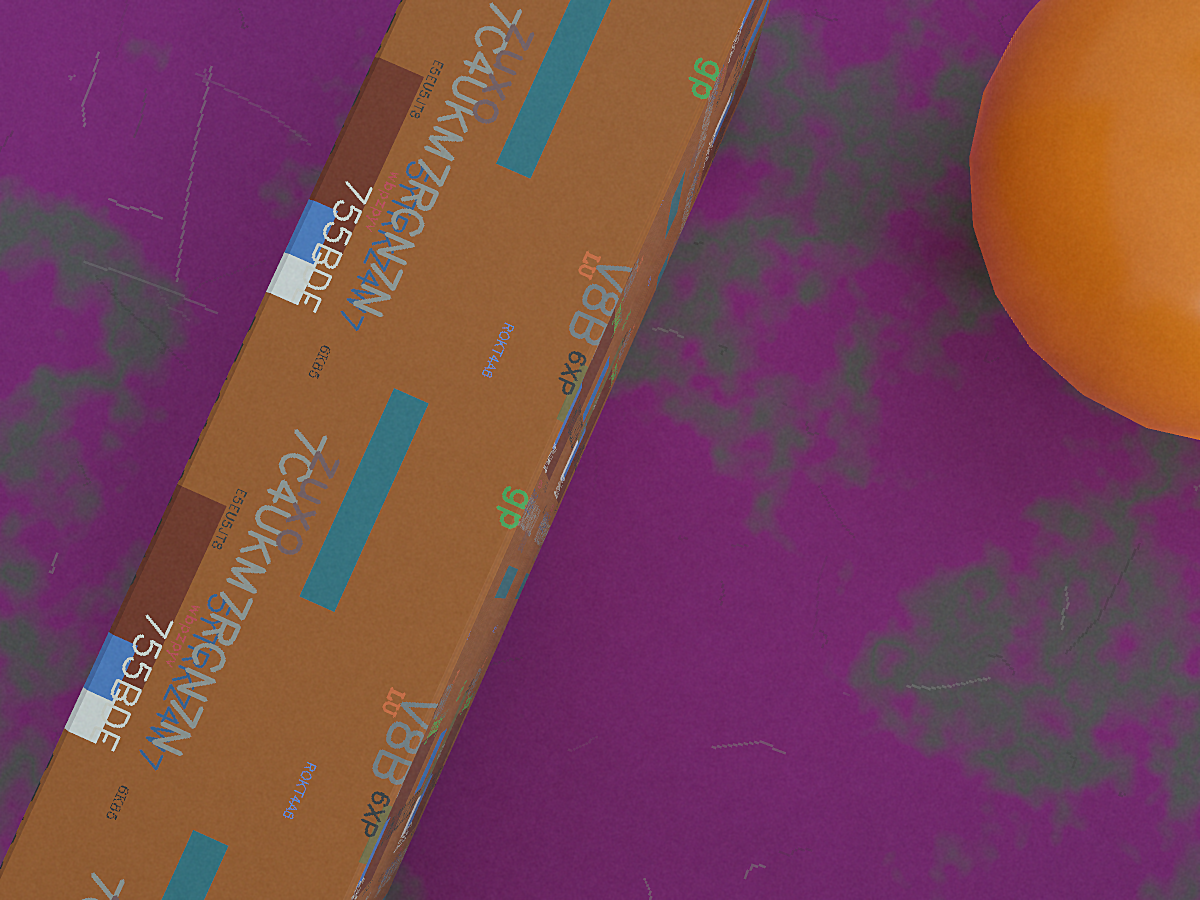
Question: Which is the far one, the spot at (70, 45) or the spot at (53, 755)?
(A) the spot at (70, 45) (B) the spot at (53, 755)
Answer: A

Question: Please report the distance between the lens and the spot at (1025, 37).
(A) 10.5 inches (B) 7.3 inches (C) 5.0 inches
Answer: A

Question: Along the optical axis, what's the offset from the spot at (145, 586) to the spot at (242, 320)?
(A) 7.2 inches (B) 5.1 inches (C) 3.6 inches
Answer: C

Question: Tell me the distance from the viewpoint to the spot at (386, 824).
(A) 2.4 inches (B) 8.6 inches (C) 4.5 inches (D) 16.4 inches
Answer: B

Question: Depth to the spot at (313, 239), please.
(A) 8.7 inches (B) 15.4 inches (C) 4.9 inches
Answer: A

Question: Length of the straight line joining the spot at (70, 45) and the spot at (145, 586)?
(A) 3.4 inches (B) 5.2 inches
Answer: B

